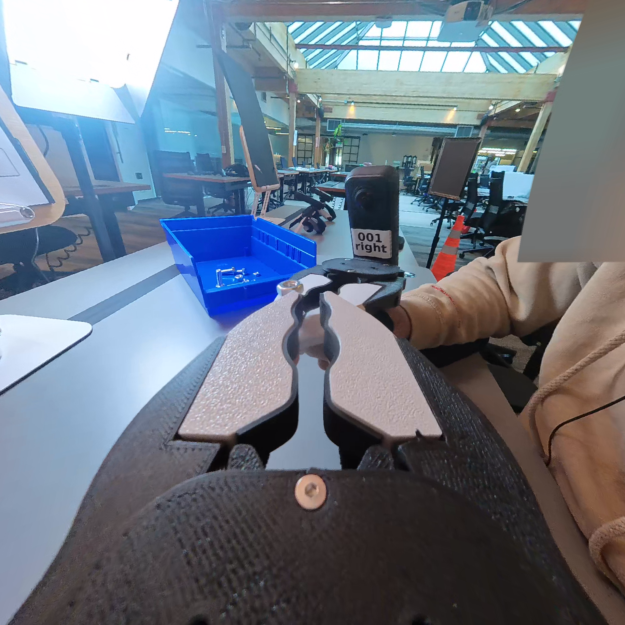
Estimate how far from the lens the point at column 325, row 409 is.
About 7.3 cm.
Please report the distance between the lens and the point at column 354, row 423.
About 6.7 cm.
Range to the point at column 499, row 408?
About 29.5 cm.
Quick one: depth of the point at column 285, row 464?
About 22.5 cm.
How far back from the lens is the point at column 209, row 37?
About 452.1 cm.
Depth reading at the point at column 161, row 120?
About 494.2 cm.
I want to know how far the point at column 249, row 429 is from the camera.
About 6.5 cm.
